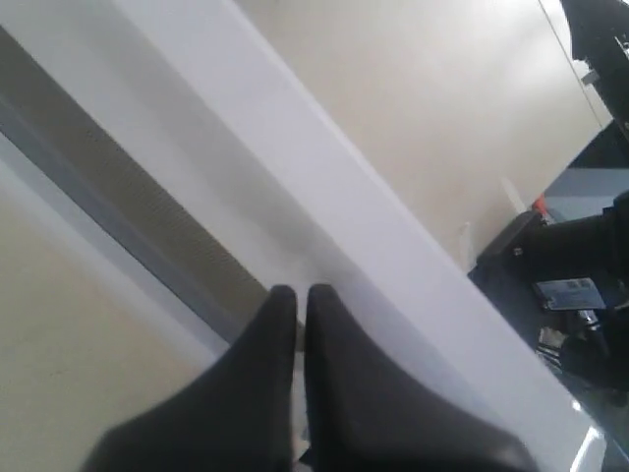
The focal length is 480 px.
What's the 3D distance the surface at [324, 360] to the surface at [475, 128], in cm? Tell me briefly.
Best guess: 51.0cm.
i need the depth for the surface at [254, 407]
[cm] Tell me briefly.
Estimated at 6.5cm.
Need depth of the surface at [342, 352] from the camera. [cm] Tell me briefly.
Looks like 8.5cm.
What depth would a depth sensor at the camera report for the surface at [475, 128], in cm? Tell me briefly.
Close to 54.6cm.
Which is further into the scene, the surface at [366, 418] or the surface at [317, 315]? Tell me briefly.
The surface at [317, 315], I'd say.
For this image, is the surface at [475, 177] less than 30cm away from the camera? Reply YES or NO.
NO
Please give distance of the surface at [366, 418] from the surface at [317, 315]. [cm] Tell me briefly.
~3.9cm
